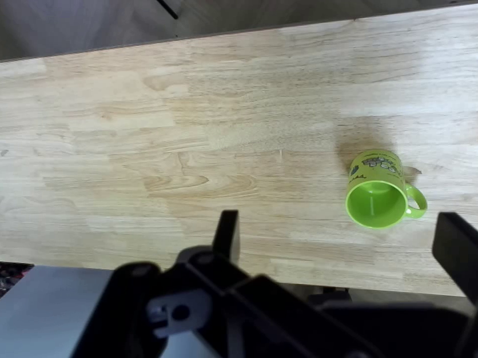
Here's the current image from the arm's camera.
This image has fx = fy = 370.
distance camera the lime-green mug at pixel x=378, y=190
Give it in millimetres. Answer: Close to 599 mm.
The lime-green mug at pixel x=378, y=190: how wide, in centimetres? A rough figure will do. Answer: Around 9 cm across.
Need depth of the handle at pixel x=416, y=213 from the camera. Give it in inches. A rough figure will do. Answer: The handle at pixel x=416, y=213 sits about 21 in away.
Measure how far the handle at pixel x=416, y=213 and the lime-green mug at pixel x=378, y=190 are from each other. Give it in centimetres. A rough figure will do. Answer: Somewhere around 8 cm.
